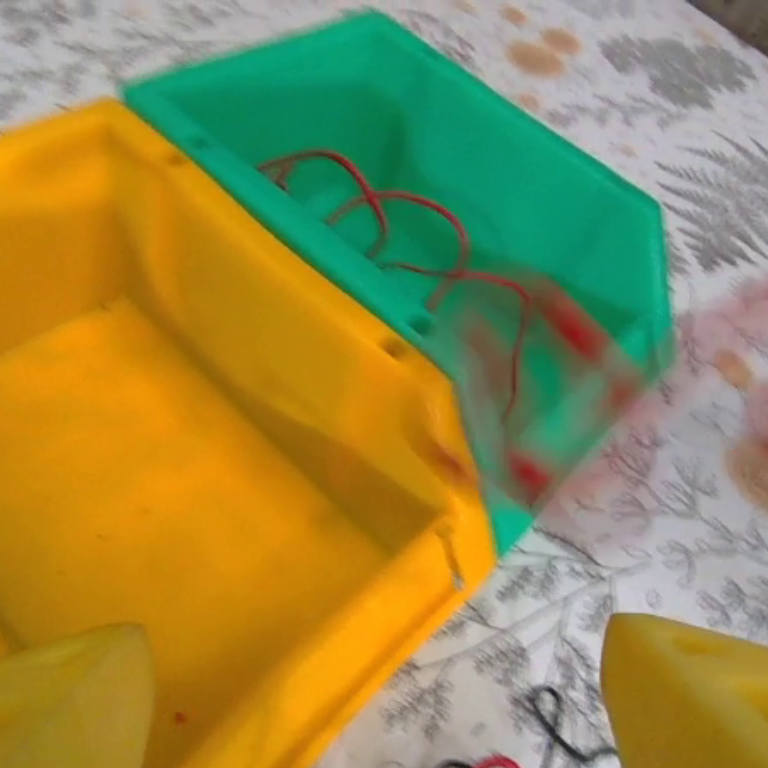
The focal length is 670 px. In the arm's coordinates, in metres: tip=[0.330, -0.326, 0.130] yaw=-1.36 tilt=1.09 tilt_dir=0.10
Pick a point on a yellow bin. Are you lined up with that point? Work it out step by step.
Yellow bin: at (96, 409)
Spot straight below the gripper: (304, 744)
Error right in the picture ≈ -0.073 m
Error up in the picture ≈ 0.107 m
Picture right, in the arm's axes = (cos(yaw), sin(yaw)) = (cos(-1.36), sin(-1.36)) = (0.209, -0.978)
Picture up, in the arm's axes = (-sin(yaw), cos(yaw)) = (0.978, 0.209)
Move = error right · picture right + error up · picture up = -0.073 · (0.209, -0.978) + 0.107 · (0.978, 0.209) = (0.089, 0.094) m
Target = tip + move = (0.330, -0.326) + (0.089, 0.094) = (0.419, -0.232) m
Length of the move = √(0.089² + 0.094²) = 0.129 m
Lined up (within 0.02 m)? 0.129 ≥ 0.02, so no
